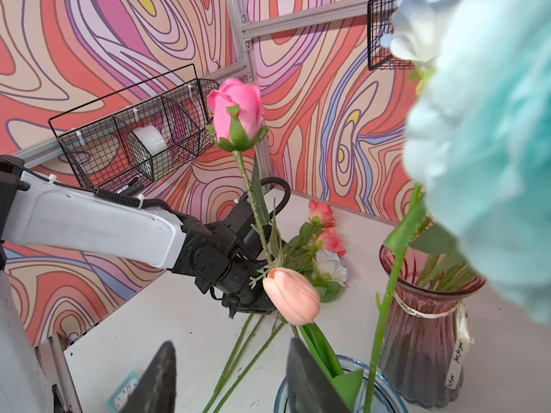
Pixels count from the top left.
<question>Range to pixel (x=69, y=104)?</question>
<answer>Approximately 51.5 cm.</answer>
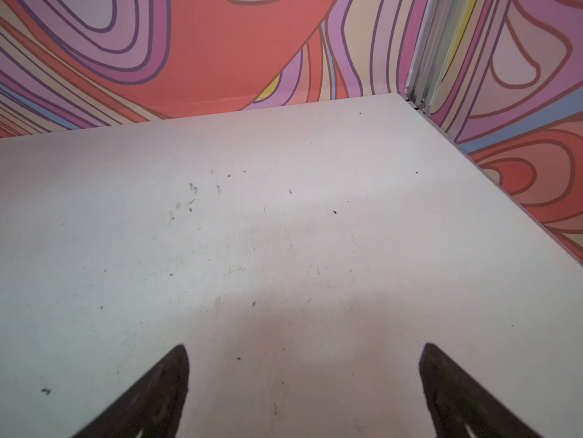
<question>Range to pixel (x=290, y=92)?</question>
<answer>Approximately 39.5 cm.</answer>
